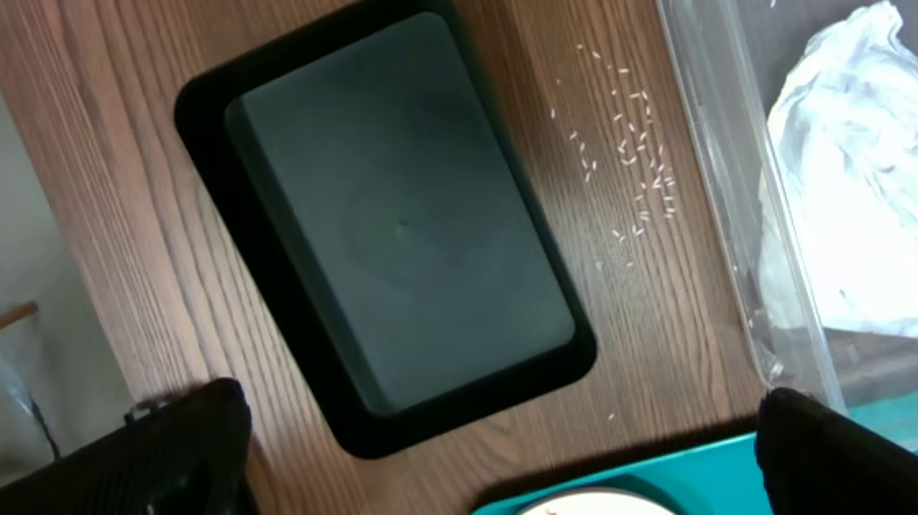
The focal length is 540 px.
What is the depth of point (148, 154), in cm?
37.1
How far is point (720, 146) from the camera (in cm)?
35.8
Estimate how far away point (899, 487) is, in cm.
6.3
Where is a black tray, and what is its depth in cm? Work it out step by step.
Position in the image: (342, 130)
Opposite edges: (298, 29), (478, 418)
Size in the image = sqrt((478 - 298)^2 + (418 - 29)^2) = 429 px
Physical size: about 28.5 cm
Depth = focal length * physical size / size in the image = 540 * 28.5 / 429 = 35.9 cm
